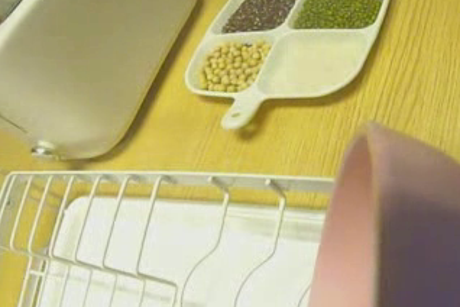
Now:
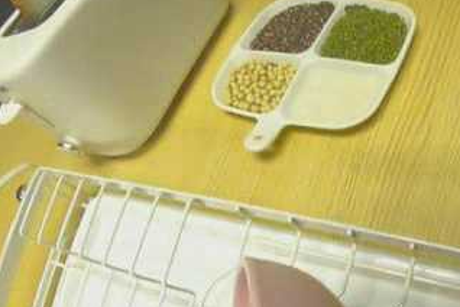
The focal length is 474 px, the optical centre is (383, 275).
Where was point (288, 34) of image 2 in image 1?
[260, 14]
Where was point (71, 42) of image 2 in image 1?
[34, 38]
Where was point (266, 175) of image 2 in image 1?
[250, 156]
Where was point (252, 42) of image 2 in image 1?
[223, 27]
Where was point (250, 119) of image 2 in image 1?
[227, 100]
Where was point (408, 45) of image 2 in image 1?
[386, 9]
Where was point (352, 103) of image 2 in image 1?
[333, 70]
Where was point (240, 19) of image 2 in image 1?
[211, 9]
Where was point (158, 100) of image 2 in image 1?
[132, 97]
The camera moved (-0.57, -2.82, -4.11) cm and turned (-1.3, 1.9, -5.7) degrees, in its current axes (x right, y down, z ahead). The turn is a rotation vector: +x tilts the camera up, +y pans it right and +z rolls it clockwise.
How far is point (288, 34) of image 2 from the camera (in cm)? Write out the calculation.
Match in image 1: (260, 14)
Lens distortion: too large to triangulate
Estimated depth ≈ 39.1 cm
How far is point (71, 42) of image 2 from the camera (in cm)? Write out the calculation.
Match in image 1: (34, 38)
Lens distortion: too large to triangulate
Estimated depth ≈ 25.1 cm
